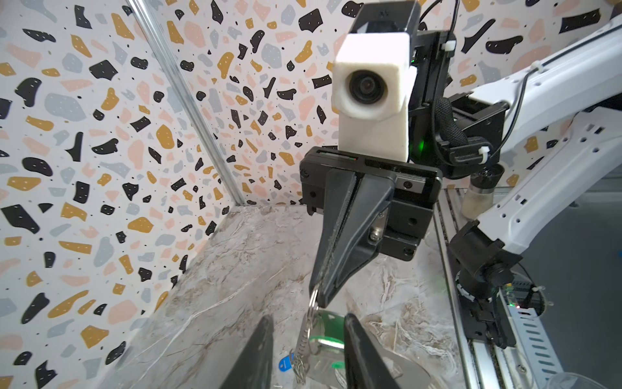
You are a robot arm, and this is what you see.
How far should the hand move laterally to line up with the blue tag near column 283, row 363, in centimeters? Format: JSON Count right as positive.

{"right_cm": -4.2}

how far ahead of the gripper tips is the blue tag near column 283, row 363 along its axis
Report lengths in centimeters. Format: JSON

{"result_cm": 19.1}

